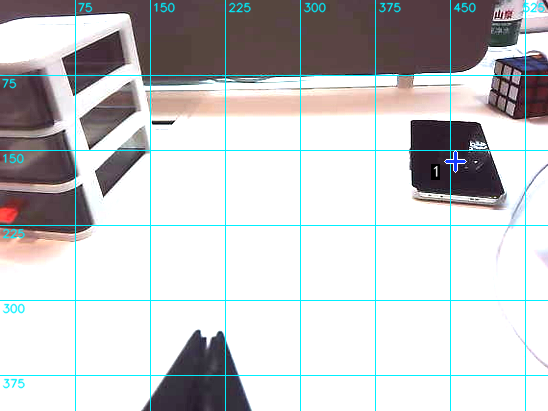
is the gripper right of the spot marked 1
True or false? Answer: False
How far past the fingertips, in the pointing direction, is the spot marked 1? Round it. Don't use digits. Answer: Thirty-one centimetres
